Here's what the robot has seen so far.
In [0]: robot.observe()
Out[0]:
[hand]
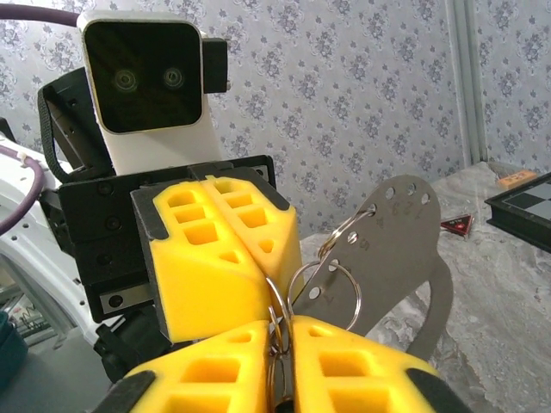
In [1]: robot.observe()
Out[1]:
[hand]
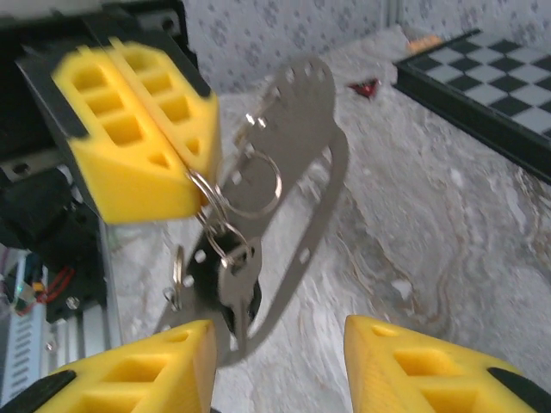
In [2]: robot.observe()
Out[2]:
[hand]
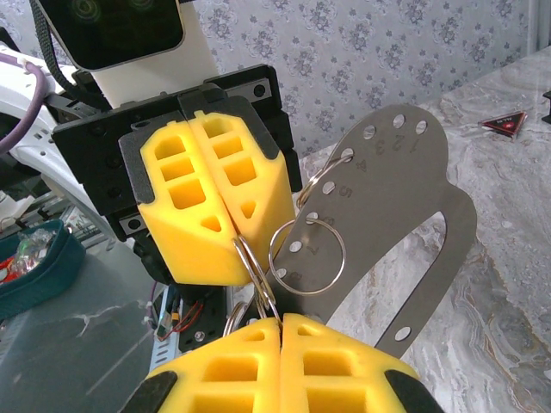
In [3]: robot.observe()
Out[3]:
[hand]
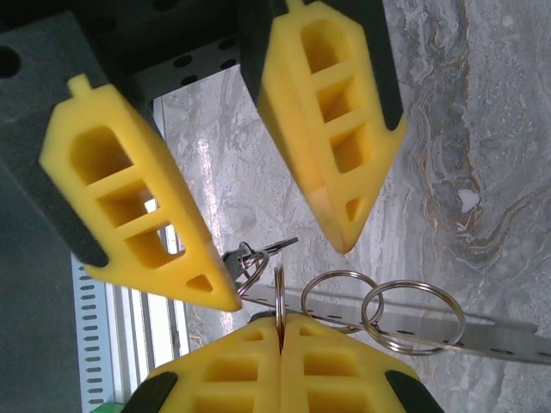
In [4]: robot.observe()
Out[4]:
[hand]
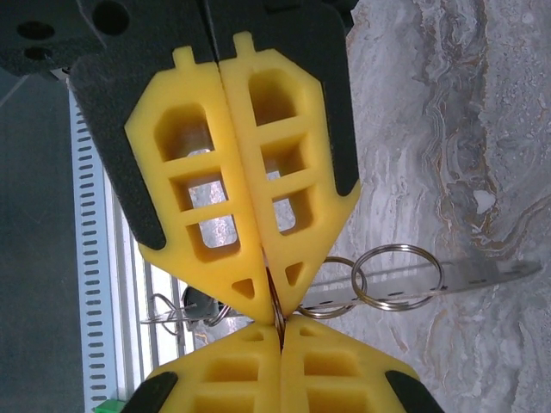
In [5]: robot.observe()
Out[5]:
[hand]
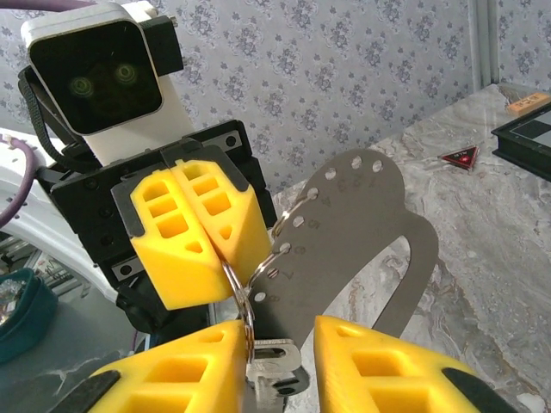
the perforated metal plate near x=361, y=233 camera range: 120 mm
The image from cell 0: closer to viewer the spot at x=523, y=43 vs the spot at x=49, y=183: the spot at x=49, y=183
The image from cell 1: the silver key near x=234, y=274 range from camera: 120 mm
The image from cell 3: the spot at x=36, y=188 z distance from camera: 67 mm
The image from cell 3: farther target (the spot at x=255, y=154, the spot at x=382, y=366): the spot at x=255, y=154
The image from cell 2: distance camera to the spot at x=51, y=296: 679 mm
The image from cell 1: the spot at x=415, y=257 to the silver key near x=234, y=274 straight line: 303 mm
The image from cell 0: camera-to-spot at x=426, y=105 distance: 766 mm
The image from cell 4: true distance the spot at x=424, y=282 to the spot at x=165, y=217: 293 mm
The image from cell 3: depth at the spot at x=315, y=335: 79 mm
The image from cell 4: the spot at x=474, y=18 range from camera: 324 mm
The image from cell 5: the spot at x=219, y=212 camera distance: 135 mm
